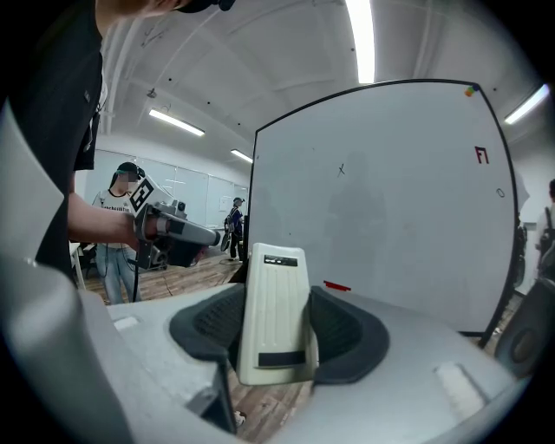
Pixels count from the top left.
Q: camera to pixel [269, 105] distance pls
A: ~2.67 m.
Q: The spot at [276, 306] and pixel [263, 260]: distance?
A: ~0.04 m.
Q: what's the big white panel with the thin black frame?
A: a whiteboard
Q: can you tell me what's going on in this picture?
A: a gripper with black jaws holds a pale ribbed object in a bright room with a big whiteboard, while a few people stand around.
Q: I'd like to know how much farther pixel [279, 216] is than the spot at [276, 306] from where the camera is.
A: ~0.58 m.
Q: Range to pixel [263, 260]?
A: ~0.11 m.
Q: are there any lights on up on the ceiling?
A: yes, several long ceiling lights are on.
